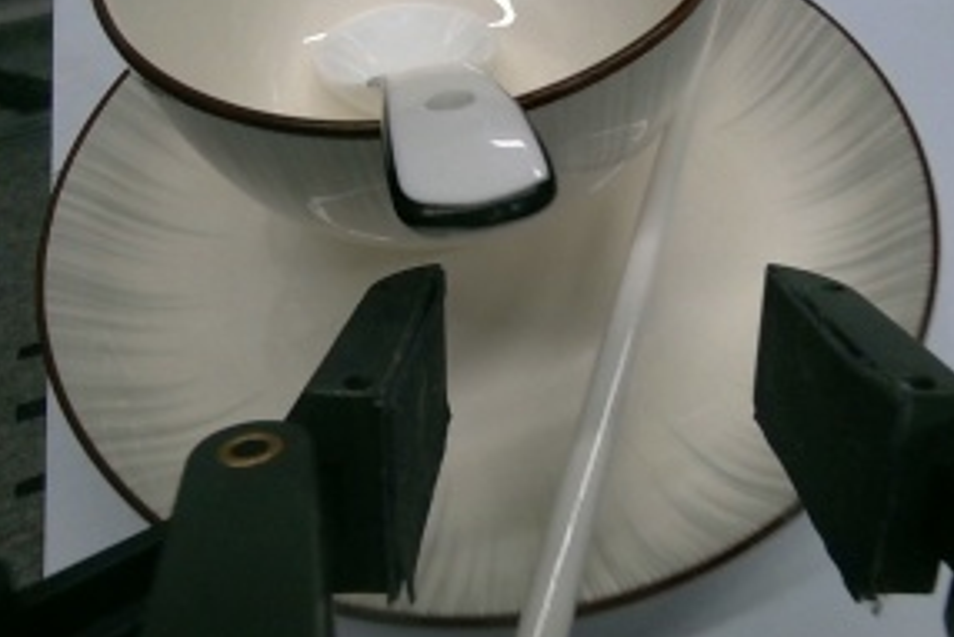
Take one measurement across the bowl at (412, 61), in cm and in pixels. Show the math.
Real size ≈ 9.2 cm
Edges: (128, 61), (695, 61)
Apparent size = 695 - 128 = 567 px
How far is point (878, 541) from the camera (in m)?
0.071
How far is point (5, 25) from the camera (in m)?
1.106
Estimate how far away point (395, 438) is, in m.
0.073
